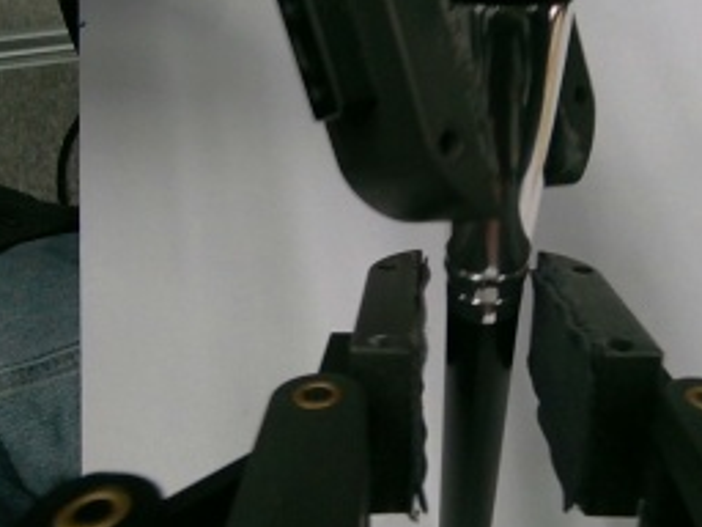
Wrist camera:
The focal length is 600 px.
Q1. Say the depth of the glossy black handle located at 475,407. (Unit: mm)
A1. 90 millimetres

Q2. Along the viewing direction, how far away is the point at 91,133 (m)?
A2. 0.22 metres

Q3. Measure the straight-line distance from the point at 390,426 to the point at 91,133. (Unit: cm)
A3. 19 centimetres

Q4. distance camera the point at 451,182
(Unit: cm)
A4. 7 centimetres

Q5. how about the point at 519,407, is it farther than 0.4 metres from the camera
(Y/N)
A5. N

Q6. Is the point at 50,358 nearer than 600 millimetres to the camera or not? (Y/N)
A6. Y

